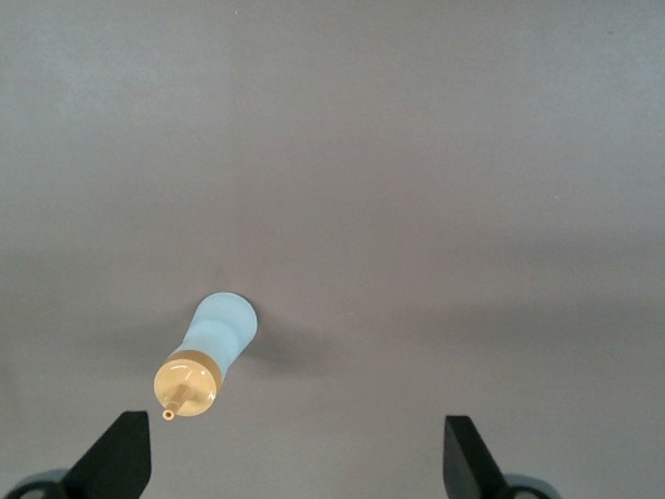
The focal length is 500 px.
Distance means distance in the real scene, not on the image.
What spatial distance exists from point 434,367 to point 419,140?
25.9cm

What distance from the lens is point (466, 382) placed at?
0.585m

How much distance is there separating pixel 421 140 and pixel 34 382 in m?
0.532

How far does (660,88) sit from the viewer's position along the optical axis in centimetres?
50.8

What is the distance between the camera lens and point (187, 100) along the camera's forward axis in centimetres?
52.1

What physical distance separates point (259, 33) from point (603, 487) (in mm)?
663

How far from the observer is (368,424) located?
1.967 feet

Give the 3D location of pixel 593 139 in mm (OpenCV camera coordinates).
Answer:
(273, -116, 521)

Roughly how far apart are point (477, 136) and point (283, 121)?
0.204m

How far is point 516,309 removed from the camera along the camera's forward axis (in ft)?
1.849

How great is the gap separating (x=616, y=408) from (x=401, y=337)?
0.893 ft

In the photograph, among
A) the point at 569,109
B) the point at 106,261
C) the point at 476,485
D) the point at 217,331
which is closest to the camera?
the point at 476,485

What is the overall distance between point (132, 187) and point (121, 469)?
1.509 feet

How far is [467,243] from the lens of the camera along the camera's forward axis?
1.798 ft

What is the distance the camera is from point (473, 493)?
11.8cm

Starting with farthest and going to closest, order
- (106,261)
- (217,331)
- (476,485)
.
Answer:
(106,261) → (217,331) → (476,485)

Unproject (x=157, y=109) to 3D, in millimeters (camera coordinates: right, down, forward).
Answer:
(-184, -147, 523)

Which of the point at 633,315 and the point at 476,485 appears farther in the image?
the point at 633,315

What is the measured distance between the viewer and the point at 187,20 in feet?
1.650

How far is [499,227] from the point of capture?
0.544 metres

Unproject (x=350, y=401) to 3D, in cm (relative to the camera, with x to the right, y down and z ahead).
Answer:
(2.1, 17.9, 59.3)

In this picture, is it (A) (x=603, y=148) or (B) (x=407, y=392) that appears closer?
(A) (x=603, y=148)

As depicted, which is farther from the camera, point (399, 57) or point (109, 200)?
point (109, 200)
